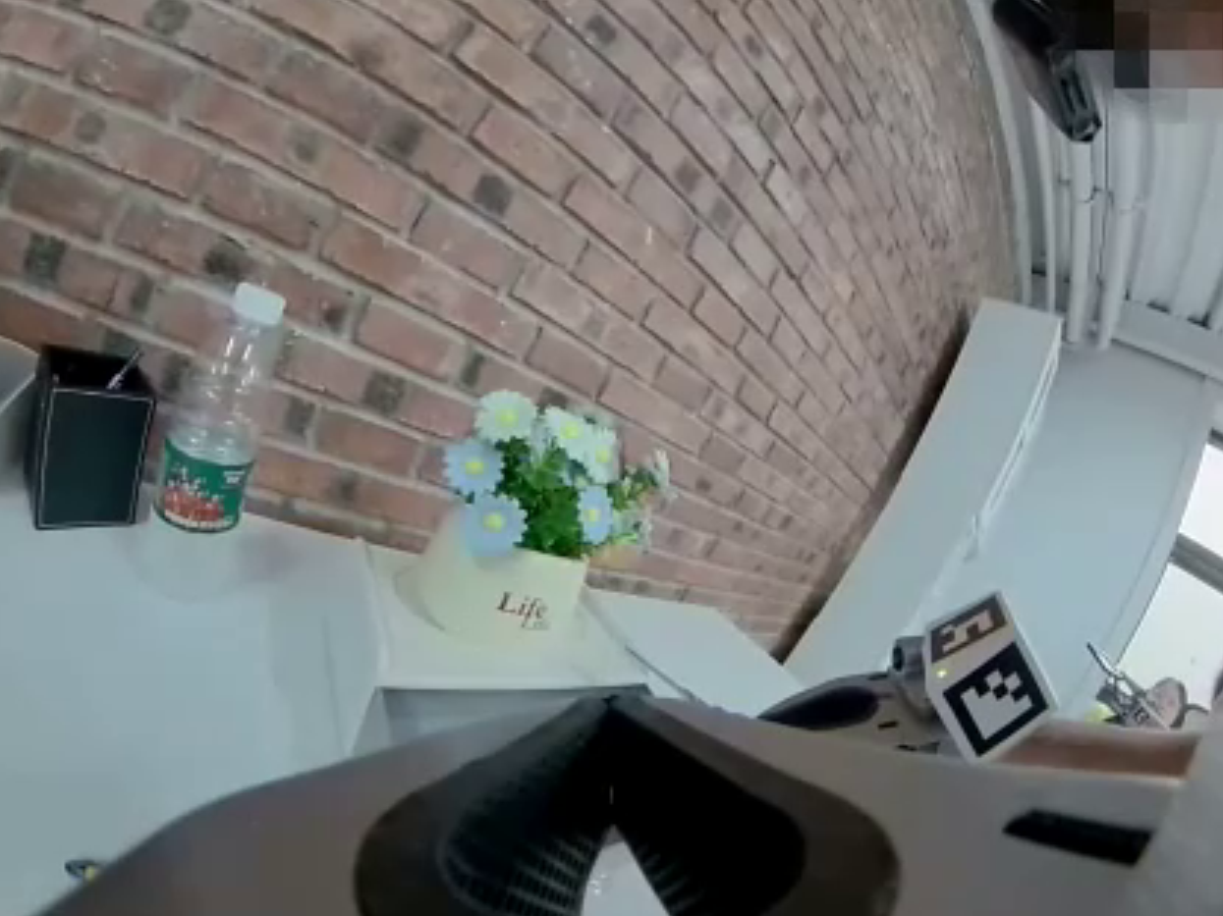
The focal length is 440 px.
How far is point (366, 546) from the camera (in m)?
0.322
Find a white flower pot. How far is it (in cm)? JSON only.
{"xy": [520, 596], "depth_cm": 30.0}
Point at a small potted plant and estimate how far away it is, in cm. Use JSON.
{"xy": [546, 490], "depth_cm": 28.7}
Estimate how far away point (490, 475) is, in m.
0.255
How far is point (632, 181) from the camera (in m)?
0.482
